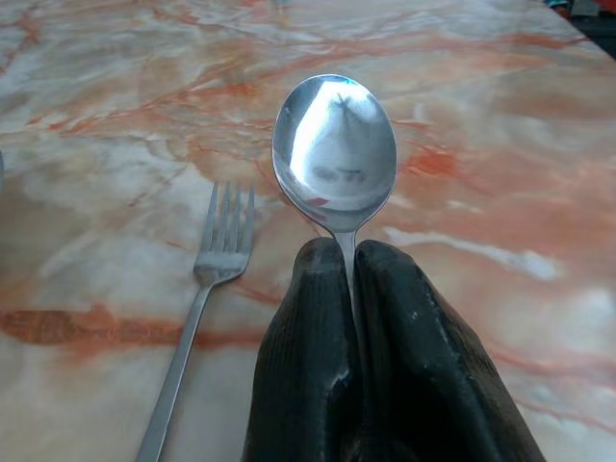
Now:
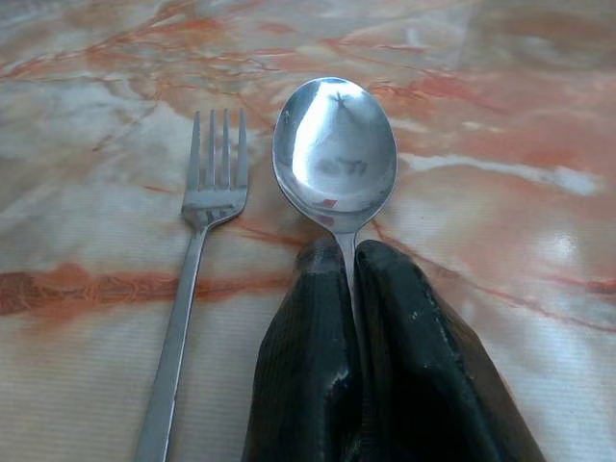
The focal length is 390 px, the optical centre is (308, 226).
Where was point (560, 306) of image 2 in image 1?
hidden
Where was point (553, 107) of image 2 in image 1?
[534, 191]
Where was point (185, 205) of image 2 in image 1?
[197, 262]
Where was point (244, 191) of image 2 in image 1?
[247, 254]
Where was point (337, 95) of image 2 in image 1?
moved
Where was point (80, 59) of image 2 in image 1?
[128, 118]
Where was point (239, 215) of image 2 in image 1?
[240, 275]
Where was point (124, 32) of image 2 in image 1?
[168, 94]
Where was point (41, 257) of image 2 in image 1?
[78, 298]
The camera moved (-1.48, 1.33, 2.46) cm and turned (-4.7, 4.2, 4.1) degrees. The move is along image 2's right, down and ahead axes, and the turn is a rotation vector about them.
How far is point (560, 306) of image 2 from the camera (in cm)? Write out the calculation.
In image 1: hidden, so can't triangulate
Depth by eye ~ 10.8 cm
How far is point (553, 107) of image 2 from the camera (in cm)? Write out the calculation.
In image 1: (534, 191)
Lens distortion: small
Without the rotation = (534, 191) rotated by (4.7, -4.2, -4.1) degrees = (496, 146)
Disparity in x = 496 - 553 = -57 px
Pixels from centre = 496 - 308 = 188 px
Depth = (focal length * move right - pixels from centre * move ahead) / disparity = (390 * (-1.48) - 188 * 2.46) / (-57) = (-577.2 - 462.48) / (-57) = -1039.68 / (-57) = 18.2 cm
